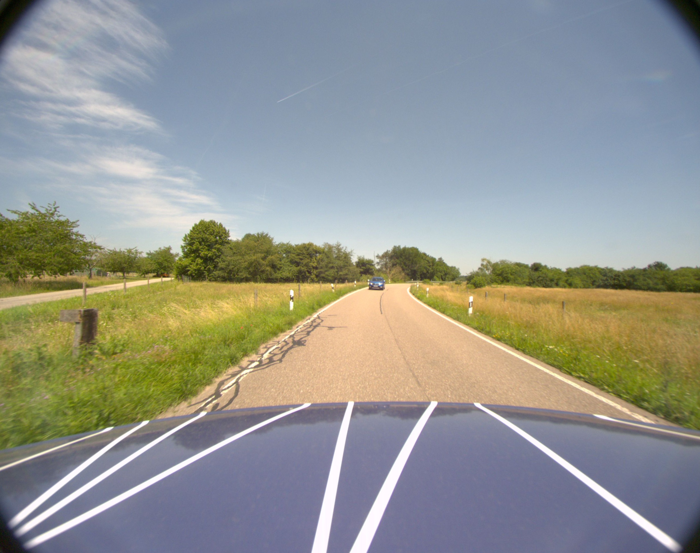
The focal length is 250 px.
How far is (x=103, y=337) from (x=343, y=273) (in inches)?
2076

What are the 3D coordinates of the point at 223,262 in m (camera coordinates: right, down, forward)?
(-24.33, -3.26, 46.66)

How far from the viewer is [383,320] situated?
366 inches

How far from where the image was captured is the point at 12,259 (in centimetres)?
1895

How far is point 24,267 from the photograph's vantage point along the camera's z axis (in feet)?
62.5

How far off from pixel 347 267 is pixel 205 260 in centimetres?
2984

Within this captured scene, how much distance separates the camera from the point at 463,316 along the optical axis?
1013cm

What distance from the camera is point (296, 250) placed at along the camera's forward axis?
57943mm

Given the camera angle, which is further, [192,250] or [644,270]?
[644,270]

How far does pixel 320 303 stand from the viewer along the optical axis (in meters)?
12.7

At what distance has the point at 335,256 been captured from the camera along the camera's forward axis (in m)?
64.2

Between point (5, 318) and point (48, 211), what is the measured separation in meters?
21.8

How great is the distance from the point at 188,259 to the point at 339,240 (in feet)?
111

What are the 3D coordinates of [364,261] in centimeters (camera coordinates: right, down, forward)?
(349, -491, 6687)

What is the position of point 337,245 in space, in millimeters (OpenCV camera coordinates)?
(-3639, -8992, 65120)

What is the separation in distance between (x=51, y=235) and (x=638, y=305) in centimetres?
5393

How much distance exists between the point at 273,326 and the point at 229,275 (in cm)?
4674

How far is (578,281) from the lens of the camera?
7888 centimetres

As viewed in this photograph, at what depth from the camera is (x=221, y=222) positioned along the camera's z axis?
50790mm

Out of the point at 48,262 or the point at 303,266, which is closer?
the point at 48,262

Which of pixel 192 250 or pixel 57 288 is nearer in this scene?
pixel 57 288

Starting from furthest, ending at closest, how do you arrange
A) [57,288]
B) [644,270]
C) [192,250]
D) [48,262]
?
[644,270], [192,250], [57,288], [48,262]

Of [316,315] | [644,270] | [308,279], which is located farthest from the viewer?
[644,270]
